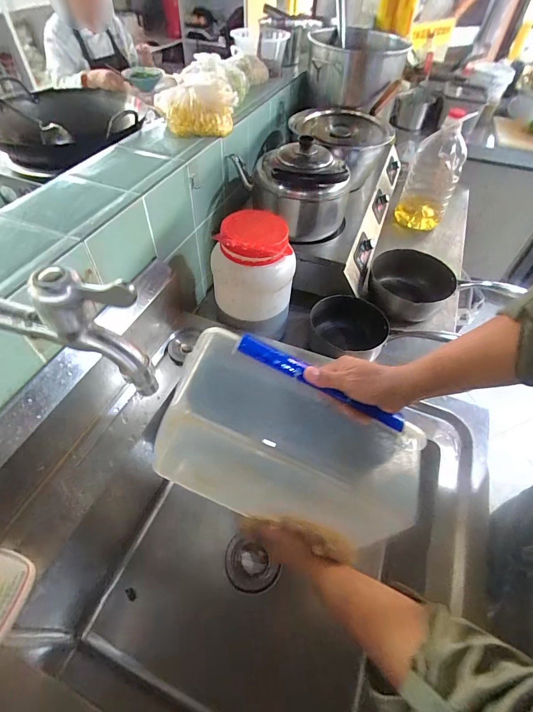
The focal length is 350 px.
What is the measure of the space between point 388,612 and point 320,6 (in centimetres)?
171.0

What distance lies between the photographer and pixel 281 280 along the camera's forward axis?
2.264 feet

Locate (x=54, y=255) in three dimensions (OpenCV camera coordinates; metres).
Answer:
(-0.301, -0.142, 0.492)

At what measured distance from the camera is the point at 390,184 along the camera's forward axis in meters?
1.190

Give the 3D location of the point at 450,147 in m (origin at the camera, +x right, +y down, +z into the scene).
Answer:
(0.510, -0.579, 0.963)

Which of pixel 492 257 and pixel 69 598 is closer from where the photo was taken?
pixel 69 598

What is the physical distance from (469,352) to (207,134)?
0.672 m

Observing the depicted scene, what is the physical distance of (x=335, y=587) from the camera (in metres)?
0.416

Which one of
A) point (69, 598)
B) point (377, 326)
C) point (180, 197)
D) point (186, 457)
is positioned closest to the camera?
point (186, 457)

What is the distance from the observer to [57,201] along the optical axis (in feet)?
1.873

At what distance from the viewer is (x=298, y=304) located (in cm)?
90.9

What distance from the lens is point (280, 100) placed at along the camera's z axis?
36.92 inches

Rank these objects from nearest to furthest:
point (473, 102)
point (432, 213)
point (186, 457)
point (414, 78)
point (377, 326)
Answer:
point (186, 457) < point (377, 326) < point (432, 213) < point (473, 102) < point (414, 78)

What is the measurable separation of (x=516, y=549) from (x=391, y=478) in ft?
0.731

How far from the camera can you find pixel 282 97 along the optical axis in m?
0.938

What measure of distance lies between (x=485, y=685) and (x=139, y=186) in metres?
0.750

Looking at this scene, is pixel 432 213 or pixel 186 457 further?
pixel 432 213

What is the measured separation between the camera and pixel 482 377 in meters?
0.424

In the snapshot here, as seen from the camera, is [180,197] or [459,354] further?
[180,197]

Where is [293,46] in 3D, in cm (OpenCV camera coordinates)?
(8.0, -90.1, 101.0)

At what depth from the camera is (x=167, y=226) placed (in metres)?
0.727

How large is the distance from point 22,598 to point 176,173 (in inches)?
27.73

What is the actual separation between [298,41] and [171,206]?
74.2 cm
